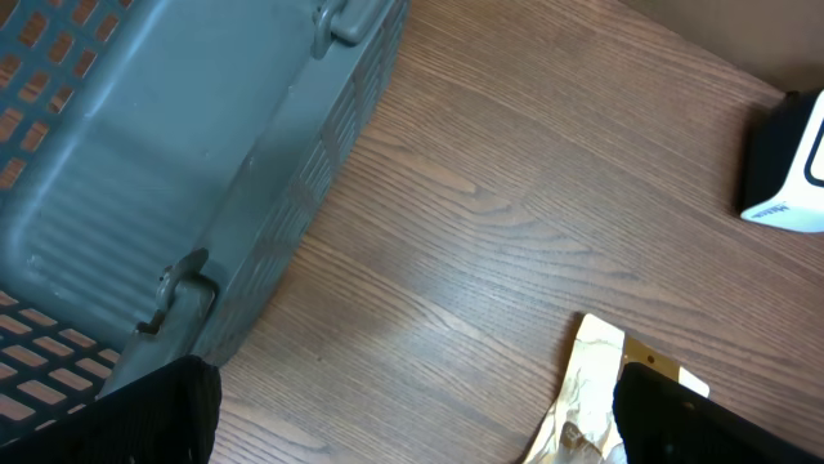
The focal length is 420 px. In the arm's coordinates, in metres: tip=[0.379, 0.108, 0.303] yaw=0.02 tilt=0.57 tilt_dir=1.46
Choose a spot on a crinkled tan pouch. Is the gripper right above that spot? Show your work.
Crinkled tan pouch: at (580, 438)
Going straight down, the gripper lands at: (386, 301)
Offset right in the image ≈ 0.187 m
Offset up in the image ≈ -0.130 m
Image right, in the arm's axes = (cos(yaw), sin(yaw)) = (cos(0.02), sin(0.02)) = (1.000, 0.020)
Image up, in the arm's axes = (-sin(yaw), cos(yaw)) = (-0.020, 1.000)
Move = offset right × image right + offset up × image up = 0.187 × (1.000, 0.020) + (-0.130) × (-0.020, 1.000) = (0.190, -0.126) m
Goal = tip + move = (0.379, 0.108) + (0.190, -0.126) = (0.569, -0.018) m
Length of the move = √(0.190² + (-0.126)²) = 0.228 m
Lined up (within 0.02 m)? 0.228 ≥ 0.02, so no
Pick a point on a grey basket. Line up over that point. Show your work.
Grey basket: at (187, 105)
Going straight down, the gripper lands at: (386, 301)
Offset right in the image ≈ -0.192 m
Offset up in the image ≈ 0.185 m
Image right, in the arm's axes = (cos(yaw), sin(yaw)) = (cos(0.02), sin(0.02)) = (1.000, 0.020)
Image up, in the arm's axes = (-sin(yaw), cos(yaw)) = (-0.020, 1.000)
Move = offset right × image right + offset up × image up = -0.192 × (1.000, 0.020) + 0.185 × (-0.020, 1.000) = (-0.196, 0.181) m
Goal = tip + move = (0.379, 0.108) + (-0.196, 0.181) = (0.183, 0.289) m
Length of the move = √((-0.196)² + 0.181²) = 0.267 m
Lined up to begin with (within 0.02 m)? 0.267 ≥ 0.02, so no
